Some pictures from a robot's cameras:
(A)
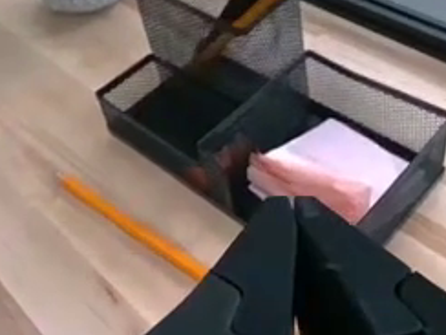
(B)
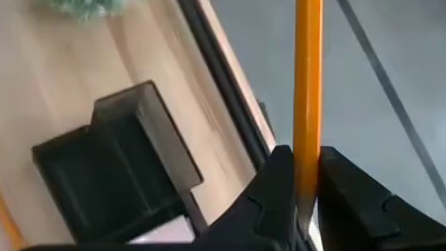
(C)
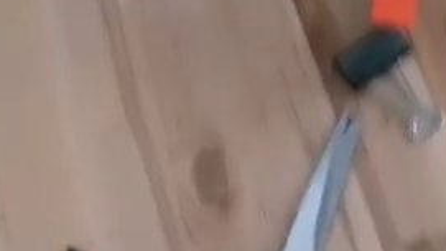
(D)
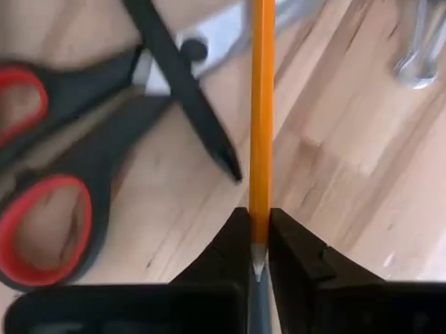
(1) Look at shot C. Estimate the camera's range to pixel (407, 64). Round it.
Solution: ~25 cm
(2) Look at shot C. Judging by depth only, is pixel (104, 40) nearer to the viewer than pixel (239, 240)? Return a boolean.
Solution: false
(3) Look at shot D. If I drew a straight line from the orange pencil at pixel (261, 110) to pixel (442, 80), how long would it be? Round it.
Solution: ~8 cm
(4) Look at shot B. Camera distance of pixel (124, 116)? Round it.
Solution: ~40 cm
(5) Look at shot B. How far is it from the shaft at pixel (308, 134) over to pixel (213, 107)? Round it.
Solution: ~38 cm
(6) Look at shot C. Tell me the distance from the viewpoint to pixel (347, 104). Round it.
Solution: ~25 cm
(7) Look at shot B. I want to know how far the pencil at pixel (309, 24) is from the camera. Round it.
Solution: ~9 cm
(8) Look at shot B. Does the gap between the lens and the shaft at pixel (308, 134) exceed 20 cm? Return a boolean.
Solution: false
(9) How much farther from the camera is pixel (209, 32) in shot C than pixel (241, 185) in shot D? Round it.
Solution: 16 cm
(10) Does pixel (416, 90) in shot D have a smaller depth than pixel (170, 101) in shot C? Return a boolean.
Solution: true
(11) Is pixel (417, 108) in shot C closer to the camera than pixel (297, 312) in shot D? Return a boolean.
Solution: false
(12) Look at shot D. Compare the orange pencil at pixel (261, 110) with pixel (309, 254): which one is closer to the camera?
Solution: pixel (309, 254)
